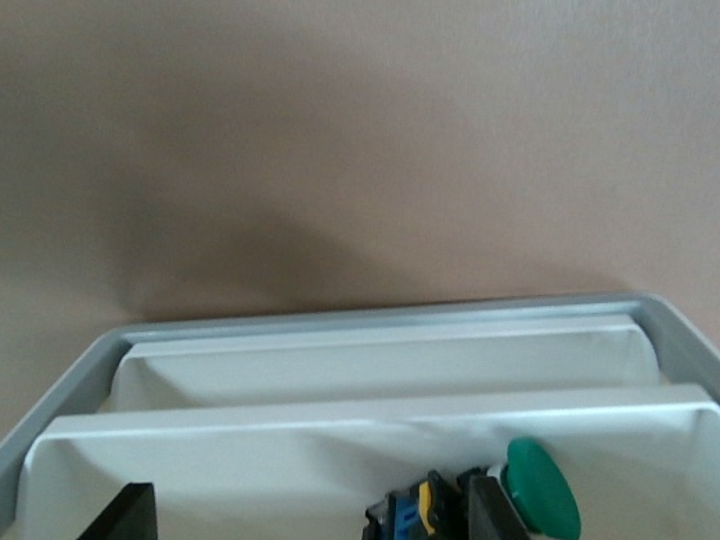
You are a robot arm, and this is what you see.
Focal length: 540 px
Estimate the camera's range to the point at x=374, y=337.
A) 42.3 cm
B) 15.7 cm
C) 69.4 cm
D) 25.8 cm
D)
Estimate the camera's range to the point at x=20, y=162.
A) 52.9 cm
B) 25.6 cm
B)
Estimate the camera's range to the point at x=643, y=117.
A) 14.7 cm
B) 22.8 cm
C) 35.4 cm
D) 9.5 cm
B)
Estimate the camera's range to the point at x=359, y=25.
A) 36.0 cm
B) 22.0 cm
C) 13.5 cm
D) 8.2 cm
B)
